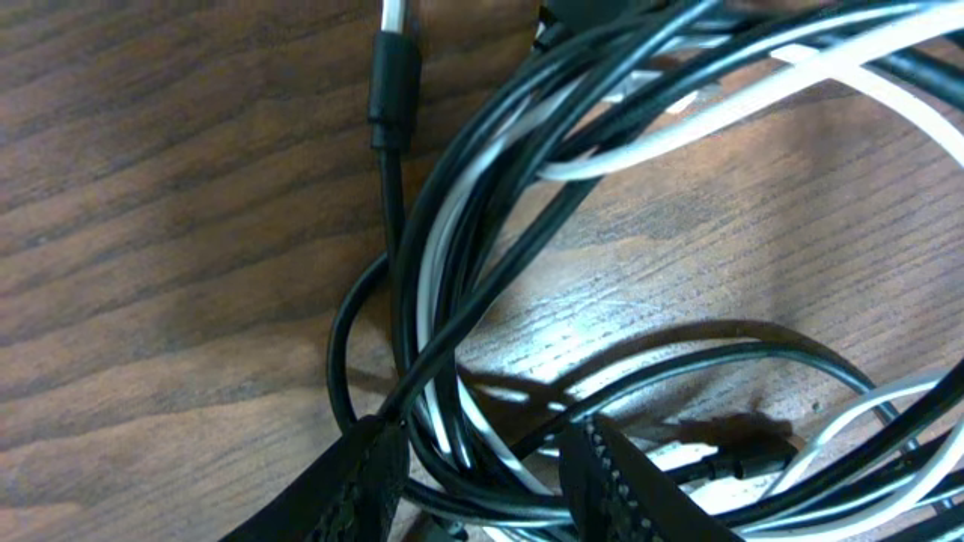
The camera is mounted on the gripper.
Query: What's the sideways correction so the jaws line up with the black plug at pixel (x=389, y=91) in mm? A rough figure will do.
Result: 19 mm to the left
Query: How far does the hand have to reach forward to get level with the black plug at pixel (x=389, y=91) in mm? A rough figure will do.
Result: roughly 36 mm
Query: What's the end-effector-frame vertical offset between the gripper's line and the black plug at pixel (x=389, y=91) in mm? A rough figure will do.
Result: 61 mm up
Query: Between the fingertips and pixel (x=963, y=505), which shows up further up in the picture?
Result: the fingertips
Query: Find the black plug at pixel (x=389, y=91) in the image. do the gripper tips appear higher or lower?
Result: lower
